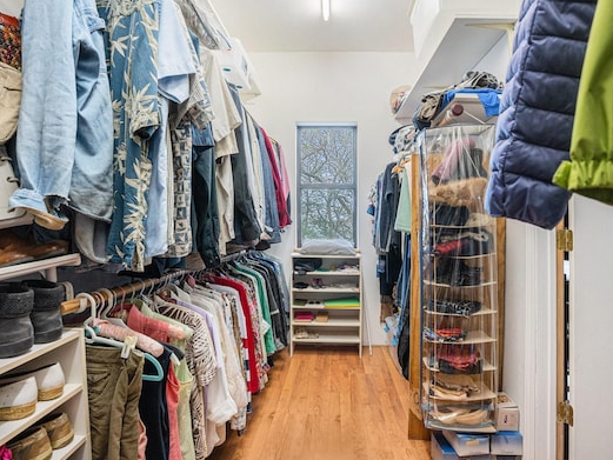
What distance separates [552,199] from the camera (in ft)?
1.70

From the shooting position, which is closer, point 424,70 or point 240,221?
point 240,221

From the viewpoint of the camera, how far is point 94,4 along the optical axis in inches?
39.6

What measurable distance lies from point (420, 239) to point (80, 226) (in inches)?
56.6

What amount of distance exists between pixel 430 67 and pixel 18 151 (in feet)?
6.77

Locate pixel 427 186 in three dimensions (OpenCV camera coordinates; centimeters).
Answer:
(61, -22, 172)

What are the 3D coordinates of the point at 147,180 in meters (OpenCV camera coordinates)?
(-0.46, -0.14, 1.05)

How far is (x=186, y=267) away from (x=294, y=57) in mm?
2653

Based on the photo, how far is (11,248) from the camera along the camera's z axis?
2.96 feet

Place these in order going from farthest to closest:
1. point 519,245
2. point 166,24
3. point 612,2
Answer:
point 519,245 → point 166,24 → point 612,2

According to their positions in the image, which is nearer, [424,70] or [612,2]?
[612,2]

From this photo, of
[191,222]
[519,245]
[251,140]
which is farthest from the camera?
[251,140]

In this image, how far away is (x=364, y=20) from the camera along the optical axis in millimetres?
2848

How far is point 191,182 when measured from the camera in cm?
130

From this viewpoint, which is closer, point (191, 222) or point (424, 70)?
point (191, 222)

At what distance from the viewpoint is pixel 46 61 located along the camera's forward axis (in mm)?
883

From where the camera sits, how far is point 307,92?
344 cm

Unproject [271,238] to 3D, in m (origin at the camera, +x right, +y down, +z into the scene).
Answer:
(-0.23, 0.06, 2.40)

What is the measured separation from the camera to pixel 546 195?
52cm

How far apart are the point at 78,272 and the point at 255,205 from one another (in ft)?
2.55

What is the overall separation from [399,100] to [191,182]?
222cm

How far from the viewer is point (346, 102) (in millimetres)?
3402

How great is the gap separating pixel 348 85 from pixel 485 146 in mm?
2070
